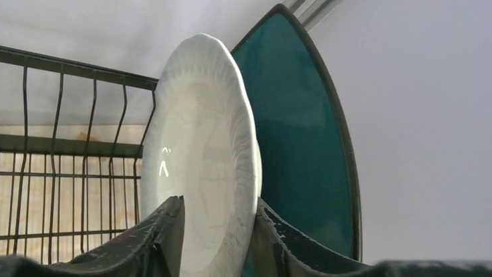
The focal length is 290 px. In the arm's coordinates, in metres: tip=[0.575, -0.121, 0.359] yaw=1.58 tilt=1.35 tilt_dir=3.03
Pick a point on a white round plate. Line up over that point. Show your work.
White round plate: pixel (202, 167)
Going straight down, the gripper lands at: (214, 202)
Offset right in the image ≈ 0.008 m (as if seen from straight overhead; perspective puts the point's pixel left of the landing spot)
Offset up in the image ≈ 0.035 m
Image right, in the arm's axes = (cos(yaw), sin(yaw)) = (cos(1.58), sin(1.58)) = (-0.009, 1.000)
Image up, in the arm's axes = (-sin(yaw), cos(yaw)) = (-1.000, -0.009)
Move = offset right × image right + offset up × image up = 0.008 × (-0.009, 1.000) + 0.035 × (-1.000, -0.009) = (-0.035, 0.008) m
Target = tip + move = (0.575, -0.121) + (-0.035, 0.008) = (0.540, -0.113) m
Distance to move = √((-0.035)² + 0.008²) = 0.036 m
Lined up to begin with (within 0.02 m)? 0.036 ≥ 0.02, so no
